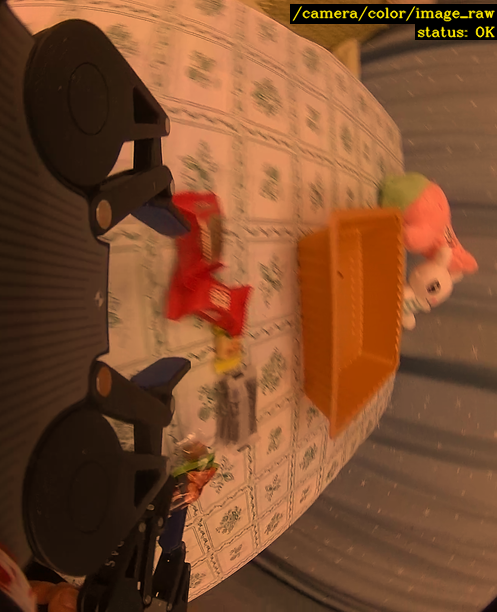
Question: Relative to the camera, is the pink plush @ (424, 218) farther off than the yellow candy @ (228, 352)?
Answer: yes

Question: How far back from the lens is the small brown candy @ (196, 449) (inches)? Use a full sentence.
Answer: The range from the camera to the small brown candy @ (196, 449) is 9.1 inches.

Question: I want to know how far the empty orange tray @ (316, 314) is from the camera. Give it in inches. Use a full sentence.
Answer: The camera depth at the empty orange tray @ (316, 314) is 12.2 inches.

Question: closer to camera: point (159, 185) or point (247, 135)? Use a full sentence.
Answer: Point (159, 185) and point (247, 135) differ in depth, and the closer of them is point (159, 185).

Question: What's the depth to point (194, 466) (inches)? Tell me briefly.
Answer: The camera sees point (194, 466) at a depth of 8.1 inches.

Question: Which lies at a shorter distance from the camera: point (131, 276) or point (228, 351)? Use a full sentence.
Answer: In the comparison between point (131, 276) and point (228, 351), the closer to the camera is point (131, 276).

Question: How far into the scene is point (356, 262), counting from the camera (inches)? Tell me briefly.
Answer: The camera sees point (356, 262) at a depth of 16.6 inches.

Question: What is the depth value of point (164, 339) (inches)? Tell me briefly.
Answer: The camera sees point (164, 339) at a depth of 8.3 inches.

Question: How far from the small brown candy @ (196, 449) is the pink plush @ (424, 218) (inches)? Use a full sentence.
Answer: A straight line from the pink plush @ (424, 218) to the small brown candy @ (196, 449) would be 19.0 inches long.

